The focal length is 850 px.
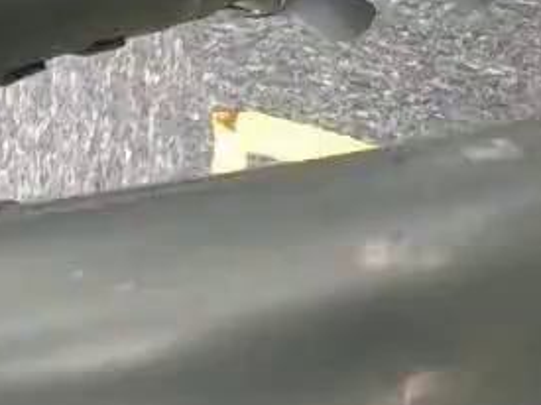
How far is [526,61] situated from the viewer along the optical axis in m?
0.73

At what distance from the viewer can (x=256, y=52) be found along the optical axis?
3.015 feet

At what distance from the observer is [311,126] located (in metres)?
0.89

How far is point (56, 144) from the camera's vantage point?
3.779 feet

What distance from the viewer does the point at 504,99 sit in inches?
29.61

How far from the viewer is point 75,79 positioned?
3.619 feet
